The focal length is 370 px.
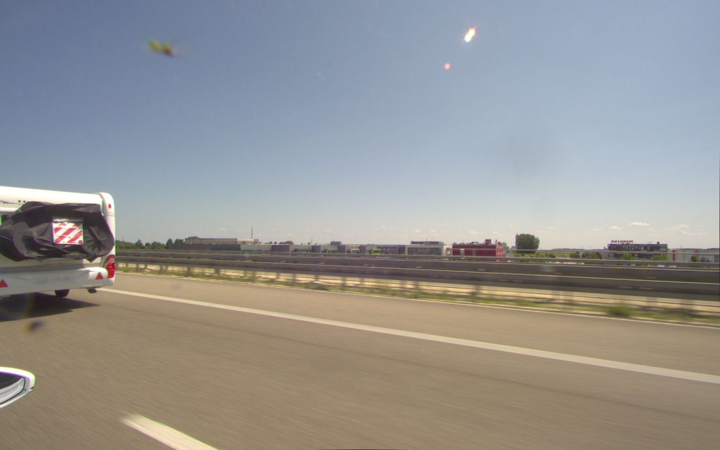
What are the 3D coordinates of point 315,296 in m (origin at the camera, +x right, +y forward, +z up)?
(-1.18, 9.70, -1.64)

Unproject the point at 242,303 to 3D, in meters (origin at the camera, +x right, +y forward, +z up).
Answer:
(-2.76, 8.60, -1.61)

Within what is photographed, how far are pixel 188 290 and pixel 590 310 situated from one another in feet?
35.2

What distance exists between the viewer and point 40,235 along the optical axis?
242 inches

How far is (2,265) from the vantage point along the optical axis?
6058mm

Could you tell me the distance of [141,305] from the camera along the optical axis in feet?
27.2

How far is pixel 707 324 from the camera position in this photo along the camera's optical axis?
6934mm

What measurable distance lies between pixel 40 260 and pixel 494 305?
9.38 meters

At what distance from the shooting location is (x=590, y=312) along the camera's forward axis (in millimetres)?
8503

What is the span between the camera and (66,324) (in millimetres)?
6455

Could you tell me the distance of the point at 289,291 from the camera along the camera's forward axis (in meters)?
10.5

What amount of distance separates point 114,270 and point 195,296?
2500 mm

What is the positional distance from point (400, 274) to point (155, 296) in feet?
21.4

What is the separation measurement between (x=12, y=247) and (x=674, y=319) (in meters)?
12.6

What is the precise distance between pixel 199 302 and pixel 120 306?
1592 millimetres

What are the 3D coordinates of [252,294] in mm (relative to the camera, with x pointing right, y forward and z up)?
(-2926, 10014, -1643)

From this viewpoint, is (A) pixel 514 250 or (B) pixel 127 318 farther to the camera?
(A) pixel 514 250

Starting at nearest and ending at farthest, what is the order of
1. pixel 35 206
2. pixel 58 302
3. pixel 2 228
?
pixel 2 228
pixel 35 206
pixel 58 302

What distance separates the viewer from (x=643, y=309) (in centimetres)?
858

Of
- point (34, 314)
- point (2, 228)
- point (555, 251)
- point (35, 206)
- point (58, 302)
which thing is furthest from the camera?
point (555, 251)

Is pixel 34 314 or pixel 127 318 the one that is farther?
pixel 34 314

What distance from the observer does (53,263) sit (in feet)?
21.9

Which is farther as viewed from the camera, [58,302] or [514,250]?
[514,250]
